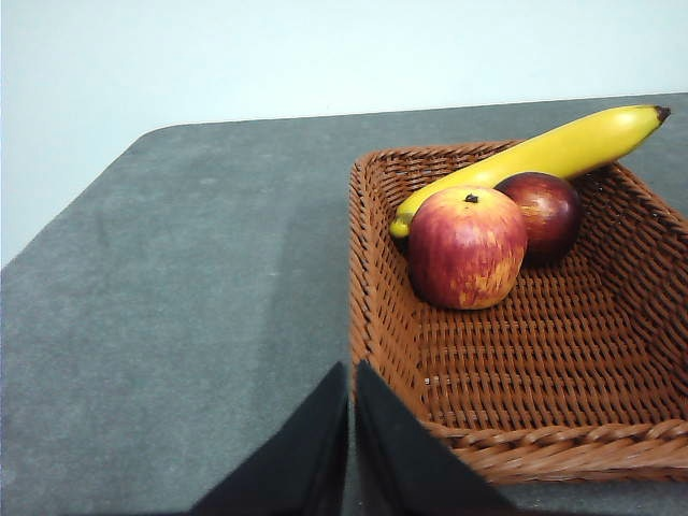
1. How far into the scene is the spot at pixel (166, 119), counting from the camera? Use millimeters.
680 mm.
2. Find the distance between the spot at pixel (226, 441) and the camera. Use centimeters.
25 cm.
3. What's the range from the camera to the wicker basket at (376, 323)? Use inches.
9 in.
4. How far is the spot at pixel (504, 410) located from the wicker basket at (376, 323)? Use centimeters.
8 cm.
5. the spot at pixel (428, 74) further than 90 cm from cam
No.
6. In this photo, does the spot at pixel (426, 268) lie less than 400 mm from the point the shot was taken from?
Yes.
